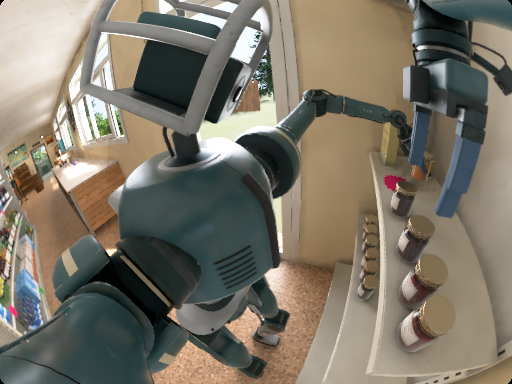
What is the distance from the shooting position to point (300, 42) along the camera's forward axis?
78.2 cm

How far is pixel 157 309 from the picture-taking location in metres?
0.171

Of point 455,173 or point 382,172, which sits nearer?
point 455,173

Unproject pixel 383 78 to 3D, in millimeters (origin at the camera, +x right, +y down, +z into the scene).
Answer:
(642, -571, 691)

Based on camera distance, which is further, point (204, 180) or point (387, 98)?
point (387, 98)

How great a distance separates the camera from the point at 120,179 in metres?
2.486

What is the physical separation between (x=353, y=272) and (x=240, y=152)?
2.595 ft

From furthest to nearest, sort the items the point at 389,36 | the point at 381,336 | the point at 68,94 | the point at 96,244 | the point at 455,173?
1. the point at 68,94
2. the point at 389,36
3. the point at 381,336
4. the point at 96,244
5. the point at 455,173

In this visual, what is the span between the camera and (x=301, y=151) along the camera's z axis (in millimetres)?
1123

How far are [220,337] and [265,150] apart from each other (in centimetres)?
62.3

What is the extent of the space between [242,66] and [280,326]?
0.940 meters

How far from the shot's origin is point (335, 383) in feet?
1.184

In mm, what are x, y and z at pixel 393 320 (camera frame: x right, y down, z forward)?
(242, 226, 220)

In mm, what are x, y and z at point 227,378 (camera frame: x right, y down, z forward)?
(-185, 1213, 810)

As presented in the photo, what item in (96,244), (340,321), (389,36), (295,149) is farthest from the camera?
(340,321)

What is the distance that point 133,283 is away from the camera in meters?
0.166

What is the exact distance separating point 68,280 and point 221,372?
4.439 feet

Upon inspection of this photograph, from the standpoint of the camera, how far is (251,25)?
0.198 m

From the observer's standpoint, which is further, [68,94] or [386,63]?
[68,94]

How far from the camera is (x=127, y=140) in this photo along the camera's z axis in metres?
1.968

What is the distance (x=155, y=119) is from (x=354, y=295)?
875 mm

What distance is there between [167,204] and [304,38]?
1.061m

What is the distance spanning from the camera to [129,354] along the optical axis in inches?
1.72
